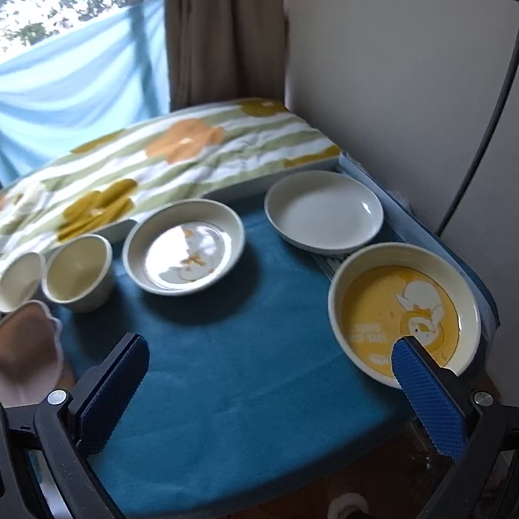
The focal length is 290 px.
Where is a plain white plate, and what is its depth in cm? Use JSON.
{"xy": [323, 211], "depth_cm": 46.1}
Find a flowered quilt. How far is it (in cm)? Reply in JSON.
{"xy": [107, 178], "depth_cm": 84.2}
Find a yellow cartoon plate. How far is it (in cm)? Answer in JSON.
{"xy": [404, 309], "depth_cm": 33.3}
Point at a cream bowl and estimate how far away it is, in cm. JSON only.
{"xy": [78, 275], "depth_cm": 35.6}
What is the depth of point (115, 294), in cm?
36.2
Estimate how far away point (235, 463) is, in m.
0.231
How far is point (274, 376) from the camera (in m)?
0.294
